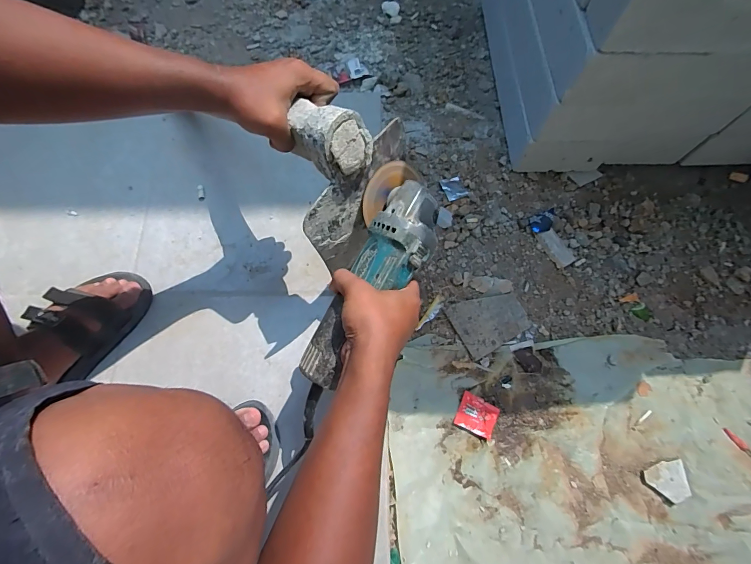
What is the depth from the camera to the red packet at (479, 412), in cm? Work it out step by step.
Edge pixels: (458, 406), (495, 425)
Actual size parallel to the image plane ≈ 7.8 cm
Apparent size = sqrt((495 - 458)^2 + (425 - 406)^2) = 42 px
Focal length ≈ 360 px
Distance = focal length * actual size / apparent size = 360 * 7.8 / 42 = 66.9 cm
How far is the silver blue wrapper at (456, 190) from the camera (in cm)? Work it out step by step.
Edge pixels: (439, 181), (468, 194)
Actual size parallel to the image plane ≈ 7.5 cm
Apparent size = sqrt((468 - 439)^2 + (194 - 181)^2) = 32 px
Distance = focal length * actual size / apparent size = 360 * 7.5 / 32 = 84.4 cm
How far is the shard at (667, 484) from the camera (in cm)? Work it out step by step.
Edge pixels: (662, 461), (674, 504)
Actual size parallel to the image plane ≈ 8.1 cm
Apparent size = sqrt((674 - 662)^2 + (504 - 461)^2) = 45 px
Distance = focal length * actual size / apparent size = 360 * 8.1 / 45 = 64.8 cm
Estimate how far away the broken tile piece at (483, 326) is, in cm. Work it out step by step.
Edge pixels: (457, 335), (518, 300)
Actual size parallel to the image plane ≈ 14.3 cm
Apparent size = sqrt((518 - 457)^2 + (335 - 300)^2) = 70 px
Distance = focal length * actual size / apparent size = 360 * 14.3 / 70 = 73.5 cm
